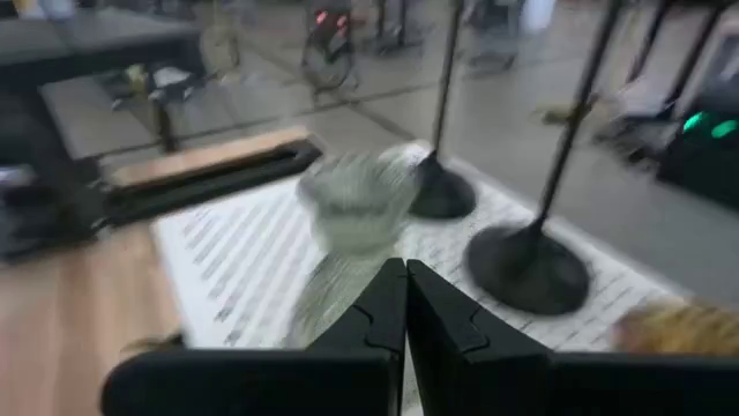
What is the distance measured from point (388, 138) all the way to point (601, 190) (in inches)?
53.63

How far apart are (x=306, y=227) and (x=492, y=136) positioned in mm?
2688

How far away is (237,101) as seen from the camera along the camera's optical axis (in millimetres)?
3230

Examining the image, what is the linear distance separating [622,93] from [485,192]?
3346mm

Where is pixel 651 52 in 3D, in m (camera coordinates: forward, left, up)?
(3.032, -2.294, 1.282)

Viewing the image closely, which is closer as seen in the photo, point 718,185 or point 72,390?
point 72,390

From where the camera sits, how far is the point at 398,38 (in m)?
4.437

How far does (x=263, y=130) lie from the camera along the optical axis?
2760mm

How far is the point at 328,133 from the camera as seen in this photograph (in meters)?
2.726

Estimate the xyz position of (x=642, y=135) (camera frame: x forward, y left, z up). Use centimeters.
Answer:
(265.3, -194.1, 53.0)

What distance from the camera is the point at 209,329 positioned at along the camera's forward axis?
7.08 inches

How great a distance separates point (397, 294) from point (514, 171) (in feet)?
7.895

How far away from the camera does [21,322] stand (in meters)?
0.364

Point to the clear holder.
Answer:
(352, 201)

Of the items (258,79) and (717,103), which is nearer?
(717,103)

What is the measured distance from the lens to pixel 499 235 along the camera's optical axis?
218 millimetres

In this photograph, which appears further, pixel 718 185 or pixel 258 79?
pixel 258 79

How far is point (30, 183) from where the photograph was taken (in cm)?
22.0
